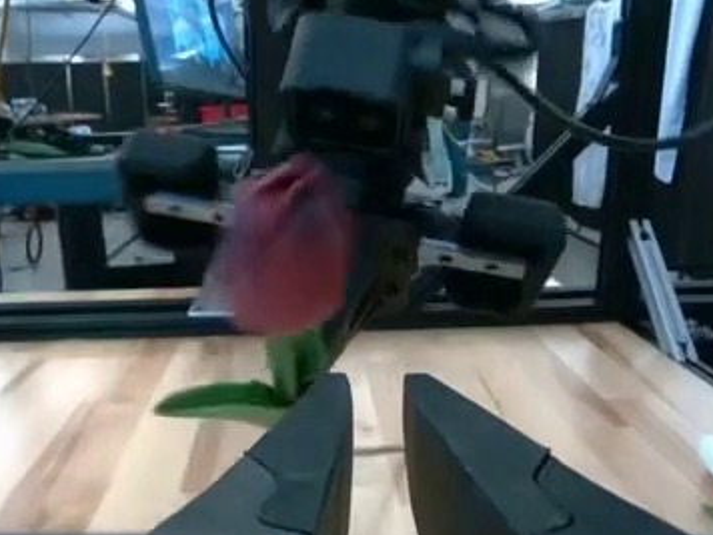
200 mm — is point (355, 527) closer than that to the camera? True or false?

False

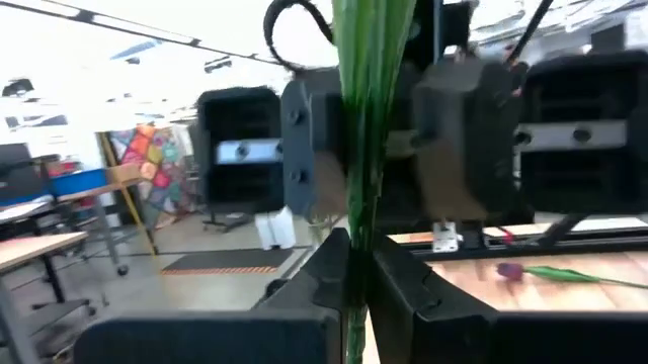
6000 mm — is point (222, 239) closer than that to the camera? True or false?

True

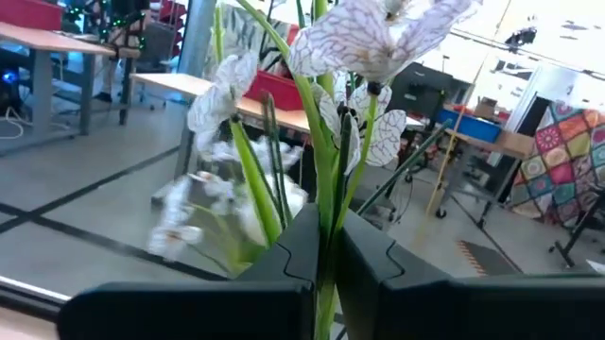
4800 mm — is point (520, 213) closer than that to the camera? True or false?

True

